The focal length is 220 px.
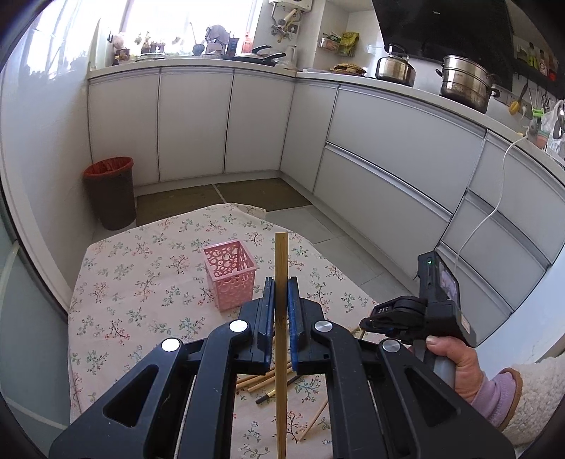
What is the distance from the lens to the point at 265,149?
1.347m

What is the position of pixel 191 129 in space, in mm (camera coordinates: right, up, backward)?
(-496, 553, -1024)

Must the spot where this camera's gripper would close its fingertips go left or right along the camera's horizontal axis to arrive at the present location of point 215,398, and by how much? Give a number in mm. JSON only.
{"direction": "left", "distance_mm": 18}

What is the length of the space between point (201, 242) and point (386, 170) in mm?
746

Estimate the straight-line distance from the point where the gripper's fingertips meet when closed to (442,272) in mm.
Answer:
211

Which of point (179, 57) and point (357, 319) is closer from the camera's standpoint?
point (357, 319)

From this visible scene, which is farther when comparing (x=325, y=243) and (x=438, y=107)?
(x=325, y=243)

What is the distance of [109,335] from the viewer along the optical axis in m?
0.260

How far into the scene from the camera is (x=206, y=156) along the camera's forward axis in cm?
117.3

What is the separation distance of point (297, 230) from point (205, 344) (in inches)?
40.19

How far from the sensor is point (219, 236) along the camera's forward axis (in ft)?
1.751

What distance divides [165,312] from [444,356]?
1.379 feet

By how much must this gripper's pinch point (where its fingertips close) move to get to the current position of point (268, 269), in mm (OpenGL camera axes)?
(-31, -52, -344)

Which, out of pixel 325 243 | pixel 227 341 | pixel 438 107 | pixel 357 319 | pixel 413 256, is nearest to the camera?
pixel 227 341

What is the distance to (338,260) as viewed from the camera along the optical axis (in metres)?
0.948

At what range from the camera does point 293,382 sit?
11.02 inches

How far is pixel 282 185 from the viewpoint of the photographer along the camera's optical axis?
146.5cm

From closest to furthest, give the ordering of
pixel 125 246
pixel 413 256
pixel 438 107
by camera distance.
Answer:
pixel 125 246
pixel 438 107
pixel 413 256

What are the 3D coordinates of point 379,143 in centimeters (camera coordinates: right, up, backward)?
(40.7, 36.6, -79.8)

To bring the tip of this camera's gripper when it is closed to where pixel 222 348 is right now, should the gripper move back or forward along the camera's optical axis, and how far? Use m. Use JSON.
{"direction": "back", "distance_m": 0.066}

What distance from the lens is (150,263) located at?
1.371ft

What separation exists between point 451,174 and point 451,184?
34mm

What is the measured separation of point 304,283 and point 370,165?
662 mm

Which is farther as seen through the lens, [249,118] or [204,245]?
[249,118]

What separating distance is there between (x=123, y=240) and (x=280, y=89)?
3.877ft

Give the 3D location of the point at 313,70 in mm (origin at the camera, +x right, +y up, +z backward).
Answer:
(216, 1143, -1236)

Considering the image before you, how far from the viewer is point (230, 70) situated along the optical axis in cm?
91.6
